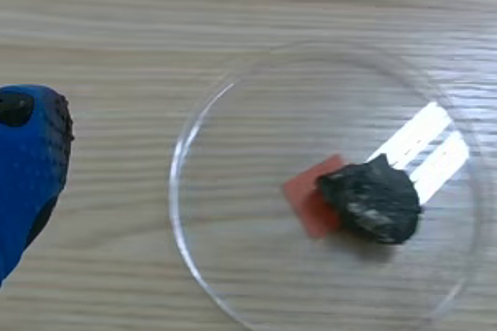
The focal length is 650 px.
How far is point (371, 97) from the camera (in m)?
0.209
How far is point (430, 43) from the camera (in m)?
0.218
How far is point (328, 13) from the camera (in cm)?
22.1
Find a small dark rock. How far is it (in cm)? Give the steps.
Position in the image: (374, 200)
Opposite edges: (354, 165), (394, 244)
Span in pixels = √((394 - 354)² + (244 - 165)²) = 89 px
Actual span ≈ 2.5 cm
Distance from the camera = focal length · actual span / span in pixels = 650 · 2.5 / 89 = 18.3 cm
